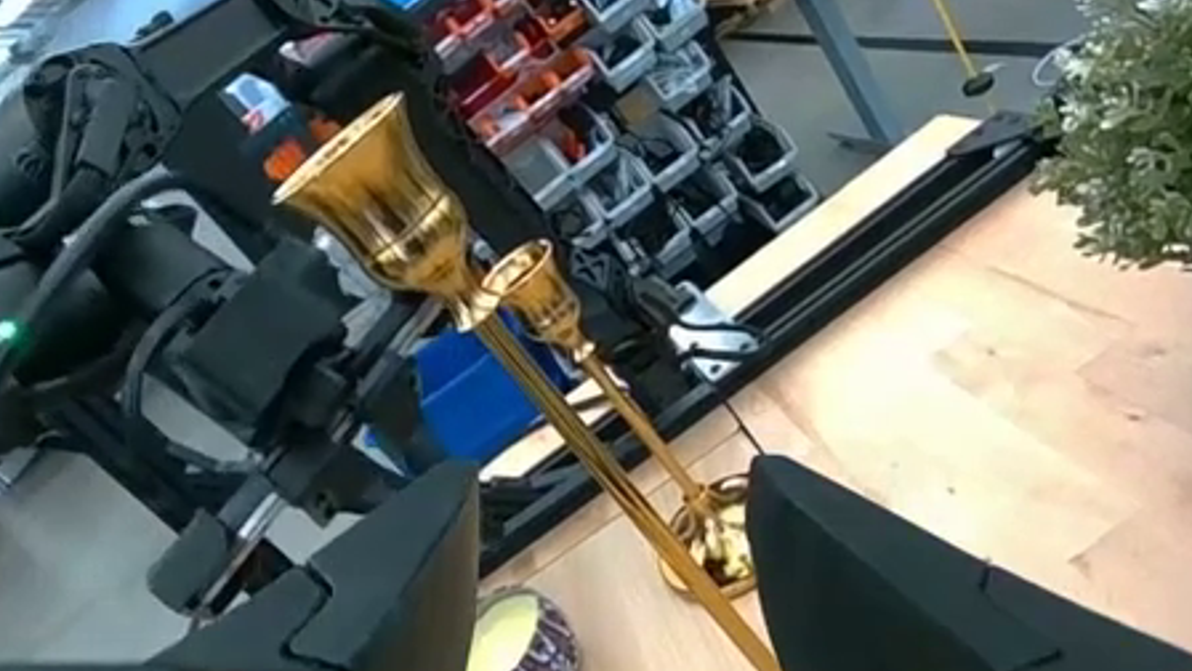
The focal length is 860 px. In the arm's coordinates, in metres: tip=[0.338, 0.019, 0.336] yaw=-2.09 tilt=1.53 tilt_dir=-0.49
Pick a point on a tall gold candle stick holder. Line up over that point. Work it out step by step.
Tall gold candle stick holder: pixel (368, 190)
Where the gripper would land: below the image
Offset right in the image ≈ -0.017 m
Offset up in the image ≈ 0.065 m
Image right, in the arm's axes = (cos(yaw), sin(yaw)) = (cos(-2.09), sin(-2.09)) = (-0.496, -0.868)
Image up, in the arm's axes = (-sin(yaw), cos(yaw)) = (0.868, -0.496)
Move = offset right × image right + offset up × image up = -0.017 × (-0.496, -0.868) + 0.065 × (0.868, -0.496) = (0.065, -0.017) m
Target = tip + move = (0.338, 0.019) + (0.065, -0.017) = (0.403, 0.002) m
Distance to move = √(0.065² + (-0.017)²) = 0.067 m
Lined up before moving (within 0.02 m)? 0.067 ≥ 0.02, so no
